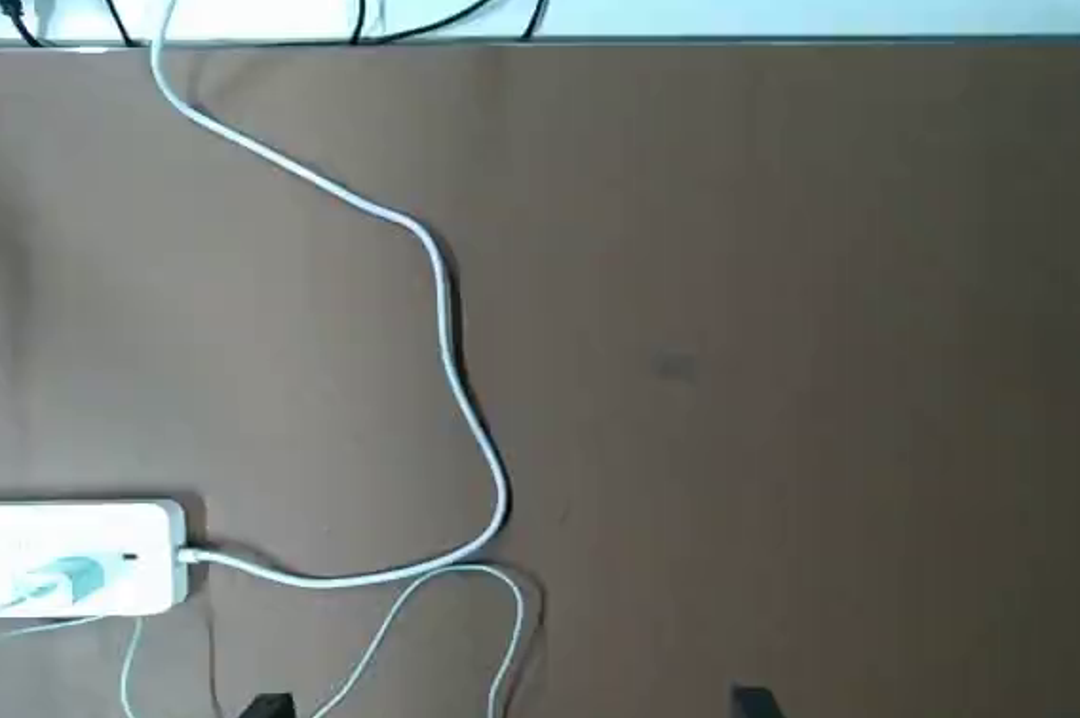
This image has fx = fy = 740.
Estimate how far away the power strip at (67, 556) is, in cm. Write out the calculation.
Physical size ≈ 9.0 cm
Endpoints: (67, 503), (69, 617)
Apparent size = √((69 − 67)² + (617 − 503)²) = 114 px
Depth = focal length × physical size ÷ apparent size = 740 × 9.0 ÷ 114 = 58.4 cm
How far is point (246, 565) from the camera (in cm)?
58.5
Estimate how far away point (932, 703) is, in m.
0.631
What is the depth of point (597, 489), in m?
0.609
